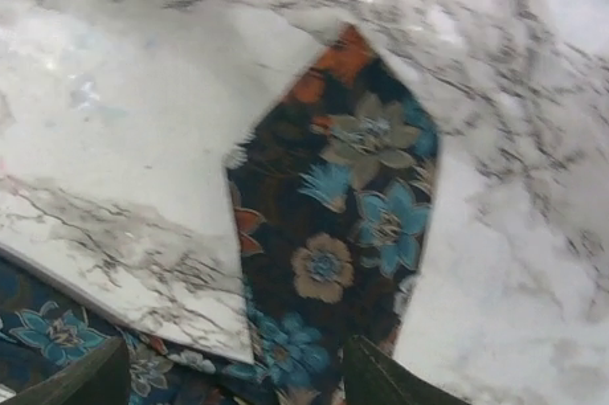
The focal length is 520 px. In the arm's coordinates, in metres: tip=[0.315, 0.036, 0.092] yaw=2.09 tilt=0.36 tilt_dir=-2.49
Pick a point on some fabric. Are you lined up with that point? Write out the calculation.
Fabric: pixel (334, 175)
Spot straight below the gripper: (245, 266)
Error right in the picture ≈ 0.032 m
Error up in the picture ≈ 0.029 m
Picture right, in the arm's axes = (cos(yaw), sin(yaw)) = (cos(2.09), sin(2.09)) = (-0.496, 0.868)
Picture up, in the arm's axes = (-sin(yaw), cos(yaw)) = (-0.868, -0.496)
Move = error right × picture right + error up × picture up = 0.032 × (-0.496, 0.868) + 0.029 × (-0.868, -0.496) = (-0.041, 0.013) m
Target = tip + move = (0.315, 0.036) + (-0.041, 0.013) = (0.274, 0.049) m
Distance to move = √((-0.041)² + 0.013²) = 0.043 m
Lined up (within 0.02 m)? 0.043 ≥ 0.02, so no
